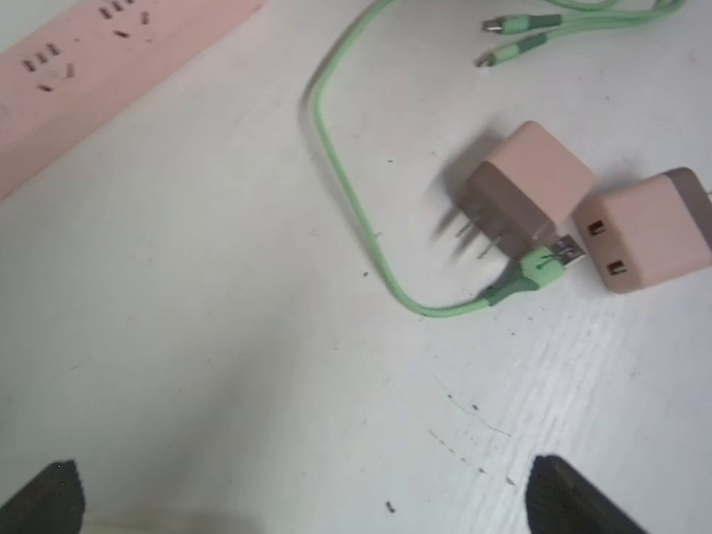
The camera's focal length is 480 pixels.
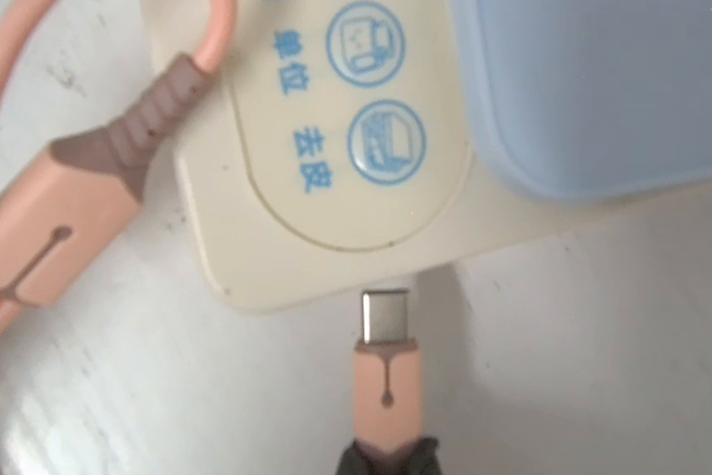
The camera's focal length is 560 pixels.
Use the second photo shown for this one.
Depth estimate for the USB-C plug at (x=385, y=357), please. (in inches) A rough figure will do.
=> About 3 inches
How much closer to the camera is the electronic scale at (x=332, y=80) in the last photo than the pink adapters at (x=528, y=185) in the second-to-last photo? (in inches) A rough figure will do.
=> 5 inches
